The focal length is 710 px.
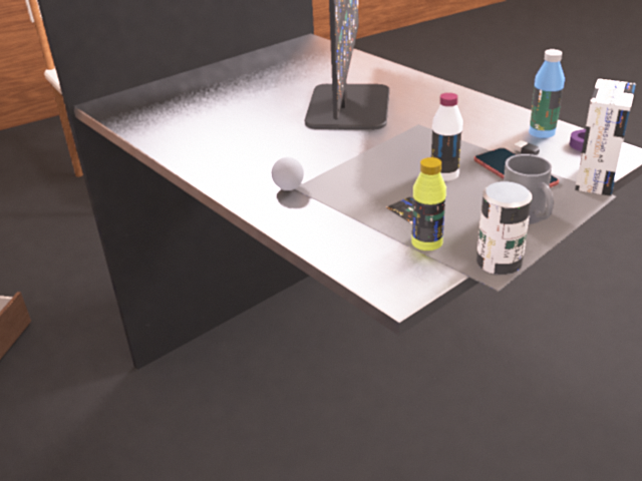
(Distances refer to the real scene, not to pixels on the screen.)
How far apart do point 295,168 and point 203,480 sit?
89.0 cm

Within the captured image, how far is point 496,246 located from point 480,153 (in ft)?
1.208

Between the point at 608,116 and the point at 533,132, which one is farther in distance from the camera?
the point at 533,132

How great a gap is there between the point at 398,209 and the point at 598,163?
13.33 inches

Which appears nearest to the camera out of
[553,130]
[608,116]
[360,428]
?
[608,116]

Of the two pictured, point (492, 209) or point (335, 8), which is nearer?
point (492, 209)

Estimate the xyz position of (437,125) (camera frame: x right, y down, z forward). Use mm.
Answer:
(197, -194, 1199)

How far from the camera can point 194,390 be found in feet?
6.430

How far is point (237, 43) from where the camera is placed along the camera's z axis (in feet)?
5.925

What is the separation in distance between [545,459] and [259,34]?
1277mm

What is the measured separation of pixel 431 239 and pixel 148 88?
891mm

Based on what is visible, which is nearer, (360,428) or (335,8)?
(335,8)

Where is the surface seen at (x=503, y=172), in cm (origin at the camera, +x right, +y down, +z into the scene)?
(32.1, -12.0, 124.8)

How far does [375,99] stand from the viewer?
153.5 centimetres

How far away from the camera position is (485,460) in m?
1.716

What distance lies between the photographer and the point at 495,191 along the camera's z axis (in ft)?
3.198

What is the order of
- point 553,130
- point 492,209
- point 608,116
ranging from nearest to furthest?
point 492,209 < point 608,116 < point 553,130

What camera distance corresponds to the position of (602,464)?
66.44 inches

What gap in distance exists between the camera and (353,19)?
1539 millimetres

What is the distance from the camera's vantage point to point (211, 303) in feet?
6.949

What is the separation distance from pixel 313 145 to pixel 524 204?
0.540 meters

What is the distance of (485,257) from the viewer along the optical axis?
1010 millimetres

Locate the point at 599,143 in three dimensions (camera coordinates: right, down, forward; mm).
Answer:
(452, -157, 1143)
